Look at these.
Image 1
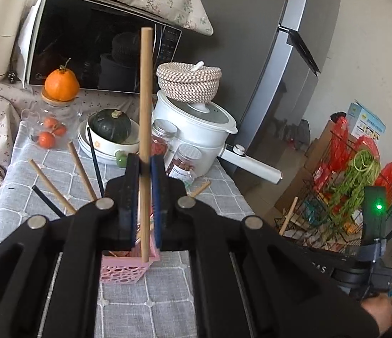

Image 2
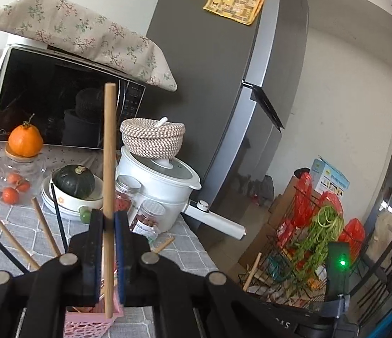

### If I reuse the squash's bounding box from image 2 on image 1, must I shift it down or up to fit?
Up.

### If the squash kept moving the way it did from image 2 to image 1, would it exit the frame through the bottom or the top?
The top.

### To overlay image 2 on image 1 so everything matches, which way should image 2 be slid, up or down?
Up.

